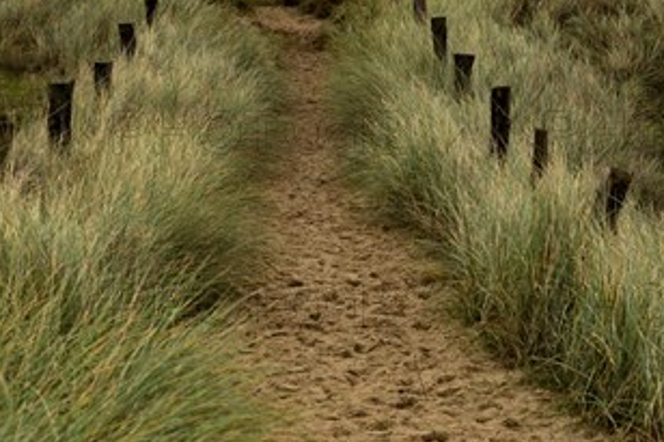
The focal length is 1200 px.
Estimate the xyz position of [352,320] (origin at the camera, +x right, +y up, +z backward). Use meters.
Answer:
(0.12, -0.56, -6.78)

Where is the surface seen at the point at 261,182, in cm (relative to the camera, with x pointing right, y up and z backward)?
(-58, 32, -994)

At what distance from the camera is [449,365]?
5931mm

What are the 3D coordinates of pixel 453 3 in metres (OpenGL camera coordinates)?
(1.40, 2.51, -13.72)

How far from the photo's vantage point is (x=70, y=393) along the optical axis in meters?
3.53

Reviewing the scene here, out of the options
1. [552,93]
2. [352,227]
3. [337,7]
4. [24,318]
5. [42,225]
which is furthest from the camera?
[337,7]

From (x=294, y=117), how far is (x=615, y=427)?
829 centimetres

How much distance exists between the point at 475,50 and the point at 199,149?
4280 millimetres

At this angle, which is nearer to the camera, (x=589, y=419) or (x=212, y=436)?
(x=212, y=436)

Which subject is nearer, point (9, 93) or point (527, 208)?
point (527, 208)

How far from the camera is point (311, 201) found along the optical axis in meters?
9.54

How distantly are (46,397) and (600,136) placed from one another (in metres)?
7.37

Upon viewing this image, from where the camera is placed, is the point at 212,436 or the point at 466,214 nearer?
the point at 212,436

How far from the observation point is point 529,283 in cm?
601

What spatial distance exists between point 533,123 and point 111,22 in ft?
22.8

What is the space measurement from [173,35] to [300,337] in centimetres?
683

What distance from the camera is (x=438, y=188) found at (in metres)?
8.10

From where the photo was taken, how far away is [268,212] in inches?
354

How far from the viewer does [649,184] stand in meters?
9.69

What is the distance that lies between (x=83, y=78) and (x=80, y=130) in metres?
2.23

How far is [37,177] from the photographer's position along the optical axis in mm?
7030

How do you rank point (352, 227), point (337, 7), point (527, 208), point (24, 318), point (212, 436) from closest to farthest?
point (212, 436) → point (24, 318) → point (527, 208) → point (352, 227) → point (337, 7)

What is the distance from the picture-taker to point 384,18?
1373cm
